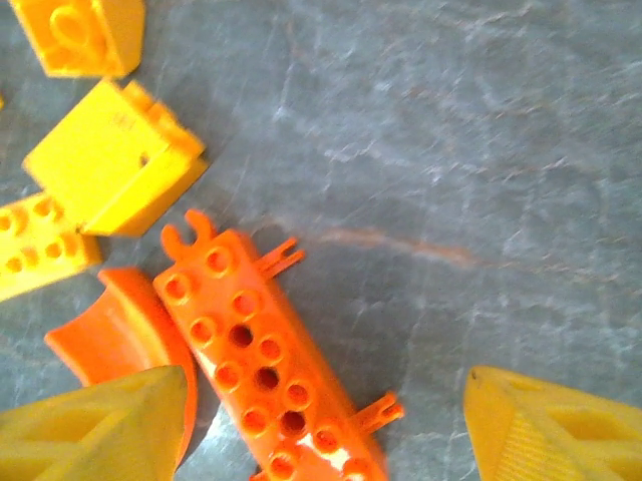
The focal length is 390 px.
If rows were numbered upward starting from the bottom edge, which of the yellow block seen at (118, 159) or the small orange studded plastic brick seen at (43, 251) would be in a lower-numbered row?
the small orange studded plastic brick
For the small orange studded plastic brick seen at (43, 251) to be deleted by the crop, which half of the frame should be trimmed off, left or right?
left
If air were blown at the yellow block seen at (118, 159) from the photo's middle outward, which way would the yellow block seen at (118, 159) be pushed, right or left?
left
